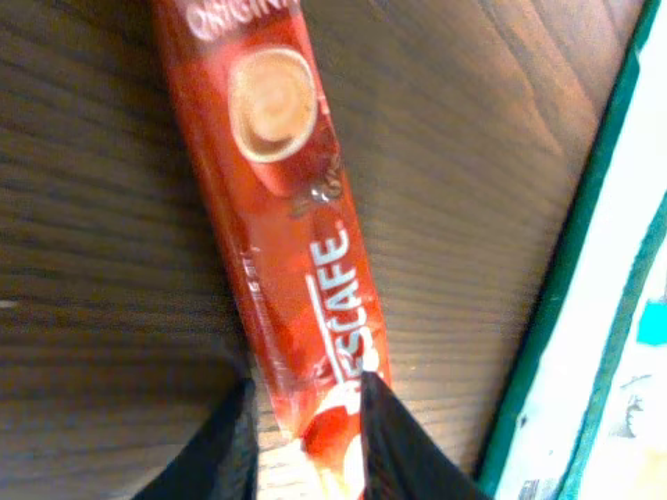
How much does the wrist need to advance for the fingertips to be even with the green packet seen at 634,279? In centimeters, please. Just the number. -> 10.2
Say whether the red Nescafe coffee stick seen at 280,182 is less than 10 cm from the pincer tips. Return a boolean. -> true
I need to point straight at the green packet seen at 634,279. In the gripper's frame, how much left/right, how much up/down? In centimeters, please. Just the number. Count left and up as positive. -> (-14.8, -2.3)
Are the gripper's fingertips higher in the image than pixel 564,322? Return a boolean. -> false
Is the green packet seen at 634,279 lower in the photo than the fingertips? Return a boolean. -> false
